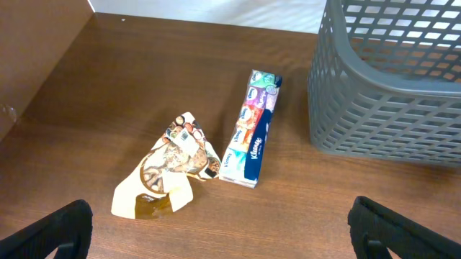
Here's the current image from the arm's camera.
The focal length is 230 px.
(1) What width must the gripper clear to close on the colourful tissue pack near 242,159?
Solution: 6.5 cm
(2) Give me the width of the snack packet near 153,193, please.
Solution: 11.6 cm
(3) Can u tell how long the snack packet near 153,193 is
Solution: 19.2 cm
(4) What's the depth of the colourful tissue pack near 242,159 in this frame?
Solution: 44.0 cm
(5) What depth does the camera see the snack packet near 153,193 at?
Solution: 42.5 cm
